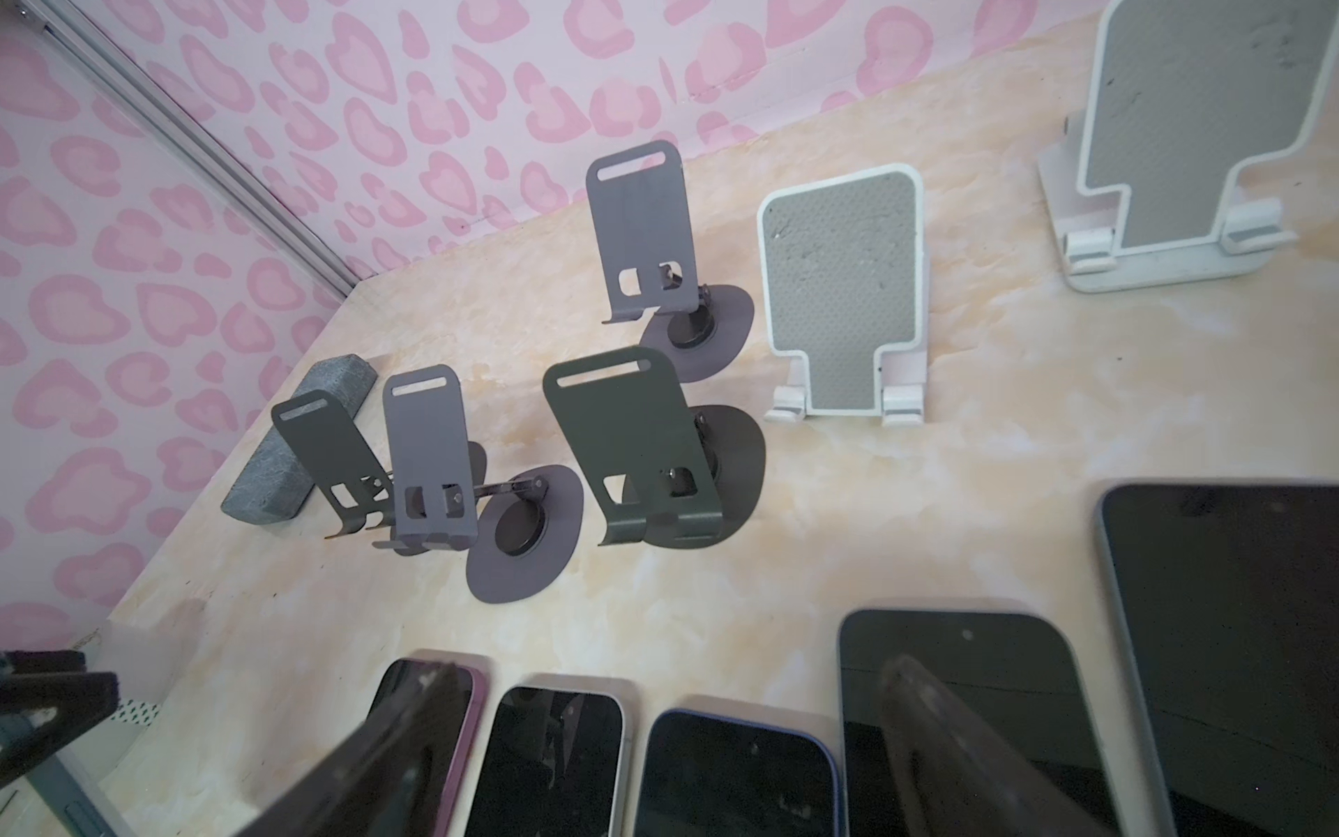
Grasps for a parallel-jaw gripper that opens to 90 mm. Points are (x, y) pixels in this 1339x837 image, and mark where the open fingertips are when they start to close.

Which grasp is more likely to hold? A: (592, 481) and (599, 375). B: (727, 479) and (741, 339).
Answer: A

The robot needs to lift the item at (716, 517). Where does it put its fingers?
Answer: [[543, 448], [721, 392]]

